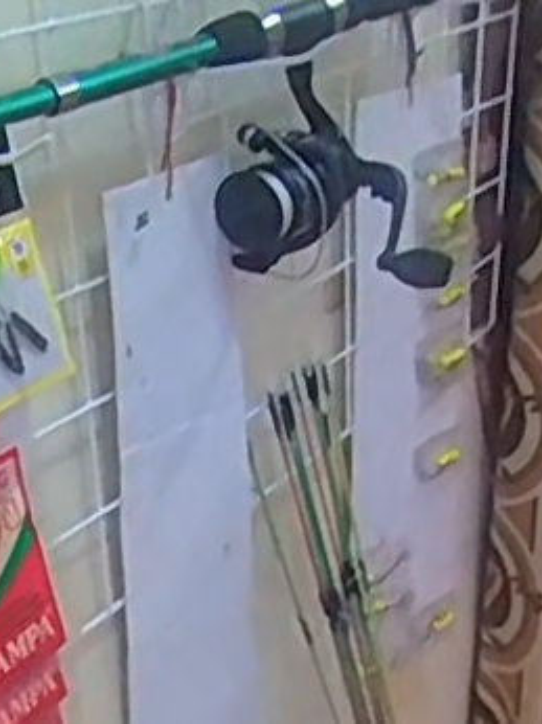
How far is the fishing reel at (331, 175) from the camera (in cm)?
65.3
